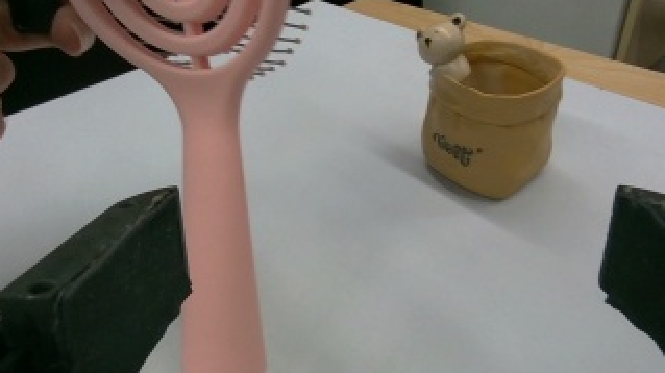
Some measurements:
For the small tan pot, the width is 7.4 cm.
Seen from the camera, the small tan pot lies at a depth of 25.1 cm.
